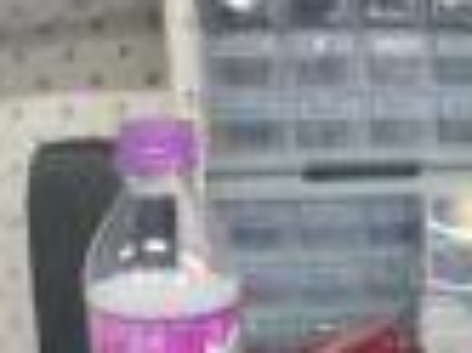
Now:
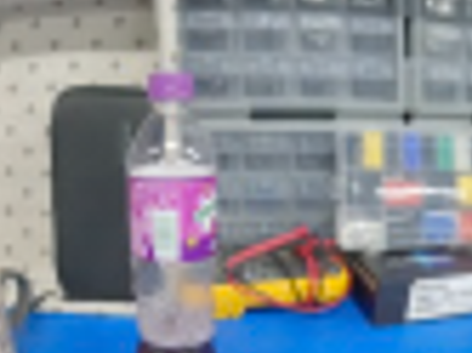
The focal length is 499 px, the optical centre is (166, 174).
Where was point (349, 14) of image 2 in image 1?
[432, 31]
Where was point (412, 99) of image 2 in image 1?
out of view
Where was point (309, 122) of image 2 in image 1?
[384, 181]
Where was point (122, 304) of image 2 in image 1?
out of view
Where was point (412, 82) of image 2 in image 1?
out of view
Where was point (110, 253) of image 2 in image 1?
out of view
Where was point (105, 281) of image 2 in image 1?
out of view
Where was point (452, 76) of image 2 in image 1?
out of view
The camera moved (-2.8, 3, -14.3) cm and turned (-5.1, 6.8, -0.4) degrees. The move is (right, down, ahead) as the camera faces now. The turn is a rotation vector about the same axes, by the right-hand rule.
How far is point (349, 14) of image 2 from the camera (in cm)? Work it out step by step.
In image 1: (432, 31)
Lens distortion: too large to triangulate
Depth by eye ≈ 51.8 cm
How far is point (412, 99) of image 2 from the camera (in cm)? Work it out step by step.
In image 1: out of view, so can't triangulate
Depth by eye ≈ 52.8 cm
